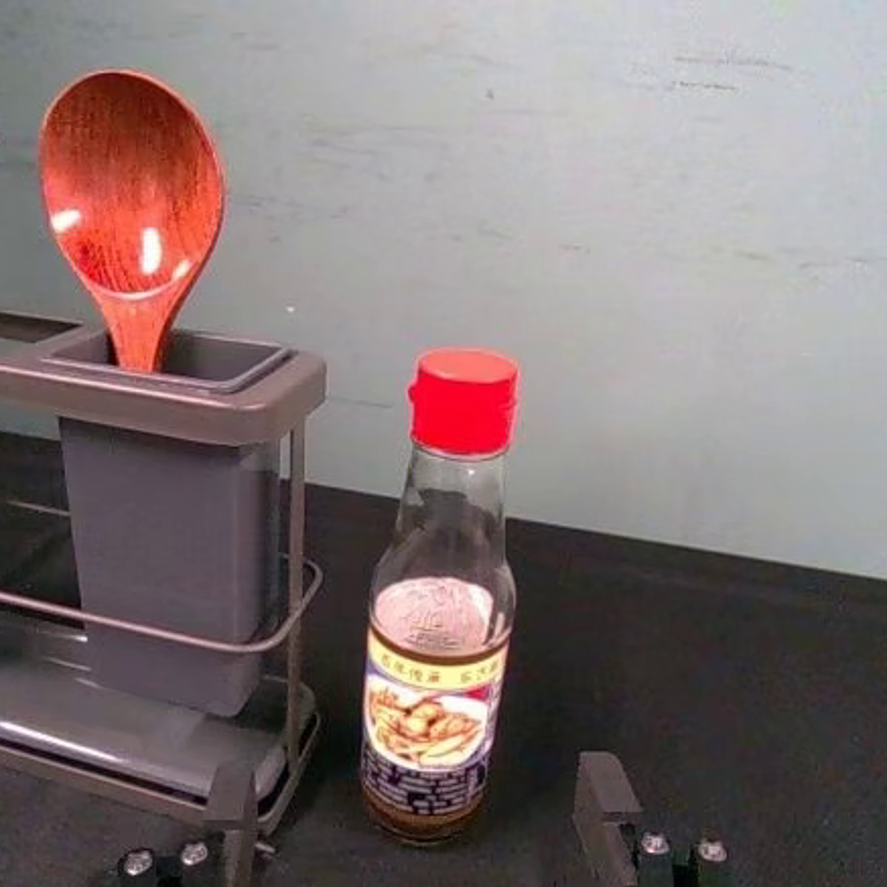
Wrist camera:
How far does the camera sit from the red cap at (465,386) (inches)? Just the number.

8

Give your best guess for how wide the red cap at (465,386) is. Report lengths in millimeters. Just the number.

28

